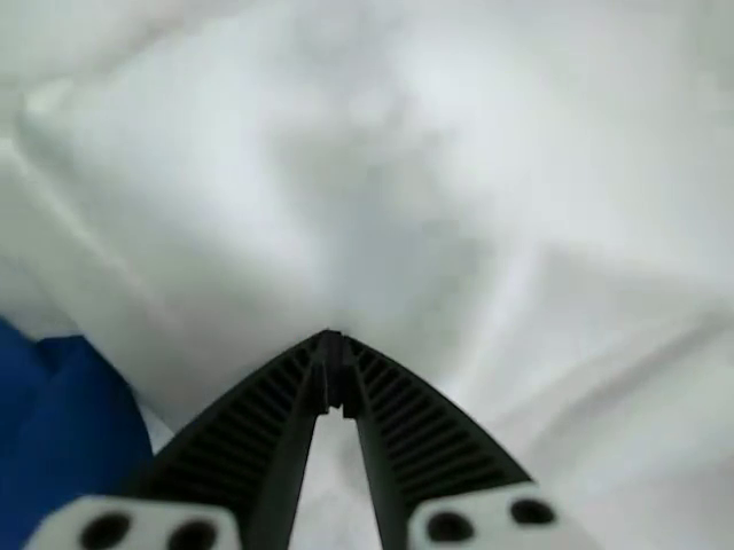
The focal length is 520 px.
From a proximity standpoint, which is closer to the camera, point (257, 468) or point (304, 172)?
point (257, 468)

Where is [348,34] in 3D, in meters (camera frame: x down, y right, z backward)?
(-0.048, -0.004, -0.104)

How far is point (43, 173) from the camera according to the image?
12.8 centimetres

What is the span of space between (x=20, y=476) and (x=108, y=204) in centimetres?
6.5

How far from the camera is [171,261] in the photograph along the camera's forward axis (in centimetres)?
13.9

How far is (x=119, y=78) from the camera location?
12.2cm

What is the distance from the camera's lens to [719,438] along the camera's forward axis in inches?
5.57

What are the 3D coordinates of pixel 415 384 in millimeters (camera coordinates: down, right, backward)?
(26, 11, -122)

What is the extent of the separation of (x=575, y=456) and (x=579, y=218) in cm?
7.4

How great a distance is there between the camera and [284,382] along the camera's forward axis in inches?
4.93

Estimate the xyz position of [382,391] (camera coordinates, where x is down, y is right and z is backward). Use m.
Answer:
(0.027, 0.003, -0.121)

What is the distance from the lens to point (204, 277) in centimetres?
14.0

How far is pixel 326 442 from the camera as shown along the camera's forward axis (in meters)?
0.141

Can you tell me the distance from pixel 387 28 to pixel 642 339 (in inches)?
3.82

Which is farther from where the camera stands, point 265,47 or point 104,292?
point 104,292

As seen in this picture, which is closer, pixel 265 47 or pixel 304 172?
pixel 265 47

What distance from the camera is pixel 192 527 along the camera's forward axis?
83mm

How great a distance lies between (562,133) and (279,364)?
0.085 metres

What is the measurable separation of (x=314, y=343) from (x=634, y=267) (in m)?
0.083

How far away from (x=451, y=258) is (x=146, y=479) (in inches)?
3.54

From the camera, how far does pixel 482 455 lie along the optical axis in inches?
3.98
